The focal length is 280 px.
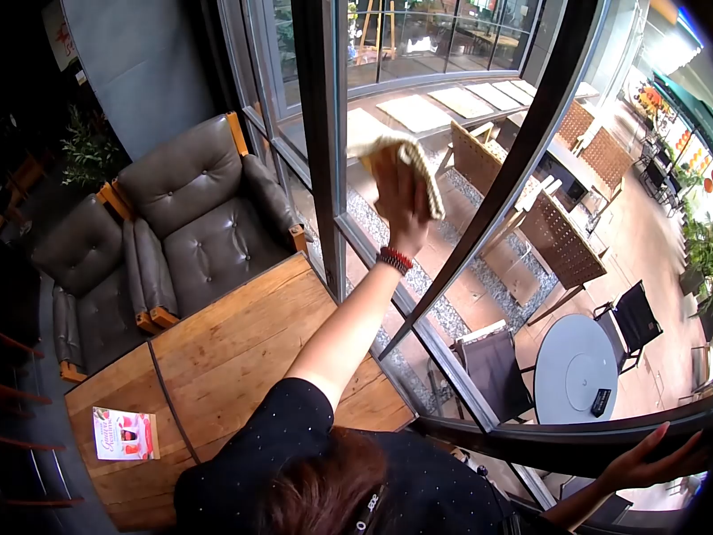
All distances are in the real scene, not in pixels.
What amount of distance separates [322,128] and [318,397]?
0.474 metres

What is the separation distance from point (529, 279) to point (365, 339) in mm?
2001

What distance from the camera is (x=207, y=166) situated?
3.308 ft

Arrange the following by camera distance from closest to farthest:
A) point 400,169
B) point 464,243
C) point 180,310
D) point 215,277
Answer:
point 464,243
point 400,169
point 180,310
point 215,277

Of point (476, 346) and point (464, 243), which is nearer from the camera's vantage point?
point (464, 243)

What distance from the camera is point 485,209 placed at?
25.6 centimetres

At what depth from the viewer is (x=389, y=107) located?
5.720 feet

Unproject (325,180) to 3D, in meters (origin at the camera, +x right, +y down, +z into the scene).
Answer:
(-0.072, -0.209, 0.635)

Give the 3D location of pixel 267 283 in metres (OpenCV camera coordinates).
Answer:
(-0.274, 0.050, 0.820)

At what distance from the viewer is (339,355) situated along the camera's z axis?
340 mm

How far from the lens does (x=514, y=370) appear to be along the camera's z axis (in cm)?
121.1

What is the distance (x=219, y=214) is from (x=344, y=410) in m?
1.056

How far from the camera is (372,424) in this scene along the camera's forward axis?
634mm

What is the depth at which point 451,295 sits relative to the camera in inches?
68.45

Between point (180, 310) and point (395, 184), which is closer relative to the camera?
point (395, 184)

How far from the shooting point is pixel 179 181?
98.2 cm

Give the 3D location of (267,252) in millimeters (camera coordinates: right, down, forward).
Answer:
(-388, -64, 1160)

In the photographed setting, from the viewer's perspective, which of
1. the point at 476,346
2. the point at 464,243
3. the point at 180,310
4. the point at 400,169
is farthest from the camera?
the point at 476,346

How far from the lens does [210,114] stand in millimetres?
989

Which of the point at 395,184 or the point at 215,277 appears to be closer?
the point at 395,184

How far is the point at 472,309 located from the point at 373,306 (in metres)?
1.553

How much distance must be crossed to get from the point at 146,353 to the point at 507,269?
7.095 feet

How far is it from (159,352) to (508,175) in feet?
3.112
